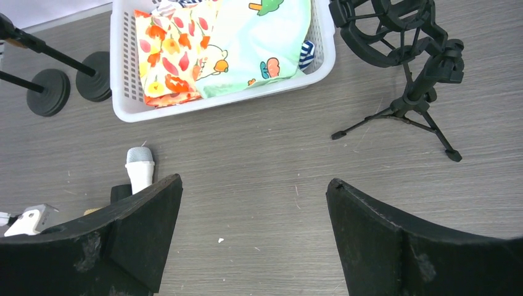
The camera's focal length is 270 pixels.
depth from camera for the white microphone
46.4 centimeters.

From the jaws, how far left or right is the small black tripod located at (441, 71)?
15.8 centimeters right.

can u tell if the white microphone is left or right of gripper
Left.

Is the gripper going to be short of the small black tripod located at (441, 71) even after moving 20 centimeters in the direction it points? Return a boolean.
False

